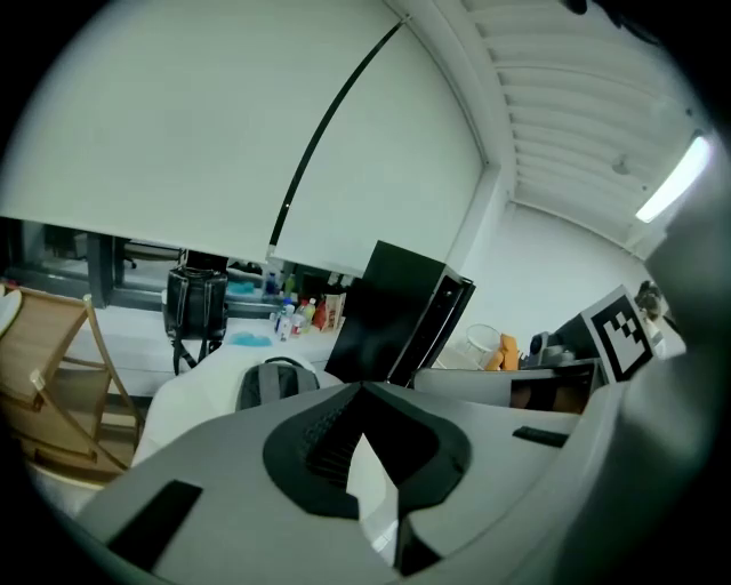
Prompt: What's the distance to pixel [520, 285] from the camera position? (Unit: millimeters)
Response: That's 2050 mm.

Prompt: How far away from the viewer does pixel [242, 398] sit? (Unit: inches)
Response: The camera is 17 in from pixel [242, 398].

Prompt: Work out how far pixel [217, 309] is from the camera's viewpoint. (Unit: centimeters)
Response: Estimated at 58 cm.

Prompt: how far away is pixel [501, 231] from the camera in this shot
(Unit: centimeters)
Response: Roughly 222 cm from the viewpoint.

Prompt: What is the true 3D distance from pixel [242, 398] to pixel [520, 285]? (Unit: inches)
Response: Estimated: 124 in.

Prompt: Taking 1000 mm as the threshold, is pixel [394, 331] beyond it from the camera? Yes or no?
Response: No

